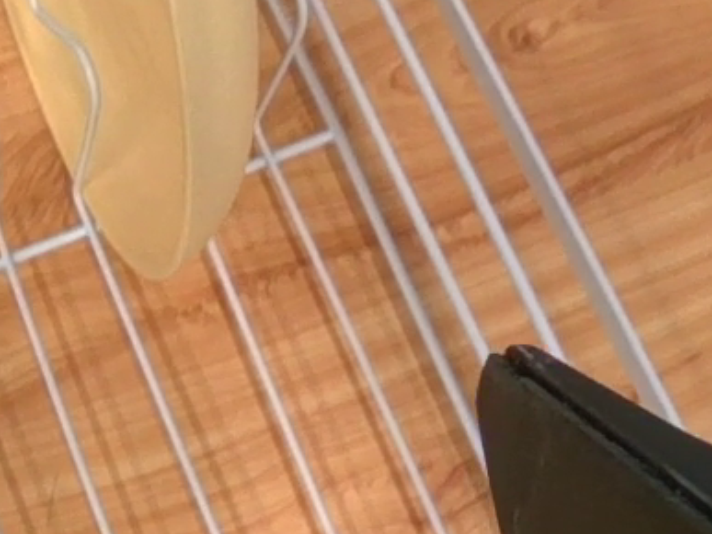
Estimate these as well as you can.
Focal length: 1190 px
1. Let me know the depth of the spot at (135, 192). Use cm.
30.9 cm.
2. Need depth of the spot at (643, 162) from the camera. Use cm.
40.9 cm.
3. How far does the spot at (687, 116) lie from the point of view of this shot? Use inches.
16.3 in.
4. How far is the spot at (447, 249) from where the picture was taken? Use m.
0.391 m.
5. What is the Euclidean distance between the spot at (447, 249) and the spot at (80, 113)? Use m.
0.127 m.
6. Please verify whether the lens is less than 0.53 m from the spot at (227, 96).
Yes.
